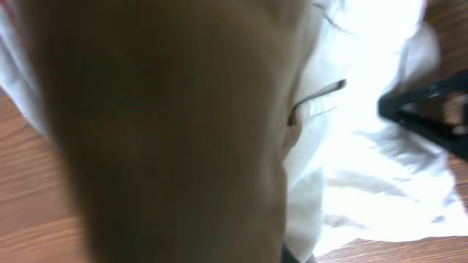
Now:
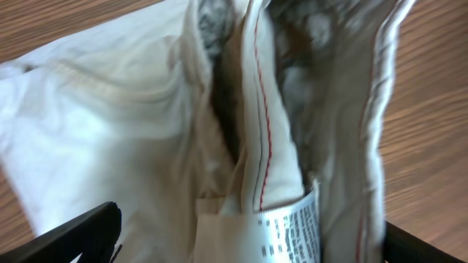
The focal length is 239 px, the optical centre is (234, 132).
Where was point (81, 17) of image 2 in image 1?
out of view
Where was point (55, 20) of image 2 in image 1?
out of view
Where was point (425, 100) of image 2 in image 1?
out of view
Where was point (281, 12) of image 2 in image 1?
out of view
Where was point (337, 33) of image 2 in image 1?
out of view
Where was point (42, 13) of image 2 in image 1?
out of view
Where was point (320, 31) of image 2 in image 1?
out of view
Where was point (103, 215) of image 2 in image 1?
on the gripper
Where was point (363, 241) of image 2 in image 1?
on the gripper
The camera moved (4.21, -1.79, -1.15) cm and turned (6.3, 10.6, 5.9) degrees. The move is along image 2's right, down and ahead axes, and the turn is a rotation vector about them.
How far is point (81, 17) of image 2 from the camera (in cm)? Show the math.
Same point in image 1: out of view, so can't triangulate
Depth by eye: about 22.0 cm
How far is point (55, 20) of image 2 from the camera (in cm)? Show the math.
Same point in image 1: out of view, so can't triangulate
Depth by eye: about 21.7 cm
